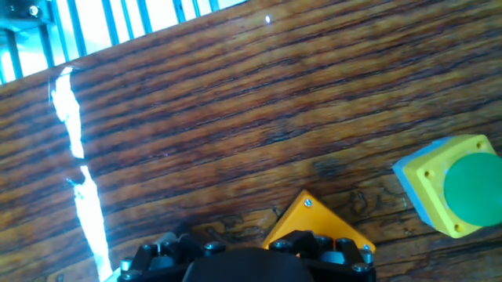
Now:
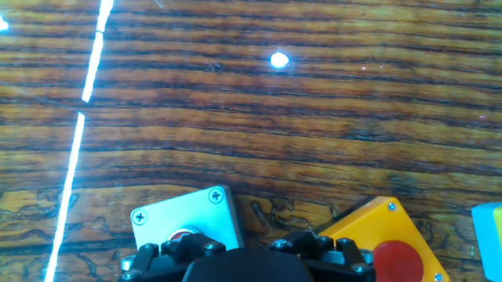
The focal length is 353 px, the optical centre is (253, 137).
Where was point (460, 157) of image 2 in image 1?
[368, 125]
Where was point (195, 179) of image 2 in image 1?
[152, 227]
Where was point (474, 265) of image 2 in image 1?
[409, 213]
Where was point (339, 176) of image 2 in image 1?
[271, 179]
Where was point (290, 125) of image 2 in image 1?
[215, 151]
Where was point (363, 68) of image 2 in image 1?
[259, 77]
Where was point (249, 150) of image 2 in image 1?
[186, 185]
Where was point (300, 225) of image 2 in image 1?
[252, 232]
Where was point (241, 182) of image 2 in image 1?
[191, 215]
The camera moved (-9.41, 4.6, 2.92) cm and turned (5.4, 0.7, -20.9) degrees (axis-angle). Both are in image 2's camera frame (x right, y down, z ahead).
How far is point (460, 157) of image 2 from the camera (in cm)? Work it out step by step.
Same point in image 1: (368, 125)
Lens distortion: small
Without the rotation = (368, 125) rotated by (-5.4, -0.7, 20.9) degrees = (355, 199)
Shift in x = 355 - 460 = -105 px
Pixels from centre = 355 - 253 = 102 px
Depth = (focal length × move right - pixels from centre × move ahead) / shift = (353 × (-9.41) - 102 × 2.92) / (-105) = (-3321.73 - 297.84) / (-105) = -3619.57 / (-105) = 34.5 cm
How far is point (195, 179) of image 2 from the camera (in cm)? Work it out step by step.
Same point in image 1: (152, 227)
Lens distortion: small
Without the rotation = (152, 227) rotated by (-5.4, -0.7, 20.9) degrees = (113, 219)
Shift in x = 113 - 195 = -82 px
Pixels from centre = 113 - 253 = -140 px
Depth = (focal length × move right - pixels from centre × move ahead) / shift = (353 × (-9.41) - (-140) × 2.92) / (-82) = (-3321.73 - (-408.8)) / (-82) = -2912.93 / (-82) = 35.5 cm
